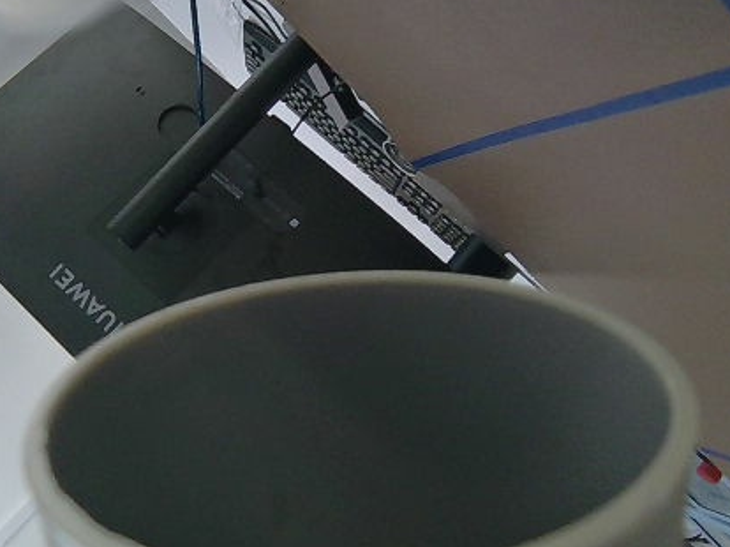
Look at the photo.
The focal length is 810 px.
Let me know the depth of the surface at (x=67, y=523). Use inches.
Approximately 3.7 inches
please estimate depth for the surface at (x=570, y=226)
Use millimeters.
Approximately 634 millimeters
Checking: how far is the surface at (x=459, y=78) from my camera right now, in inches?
Approximately 22.3 inches
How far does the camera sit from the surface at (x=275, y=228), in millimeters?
Approximately 815 millimeters
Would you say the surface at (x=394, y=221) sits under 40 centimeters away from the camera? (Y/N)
N
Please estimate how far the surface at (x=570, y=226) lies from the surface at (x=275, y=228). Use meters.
Approximately 0.305 meters
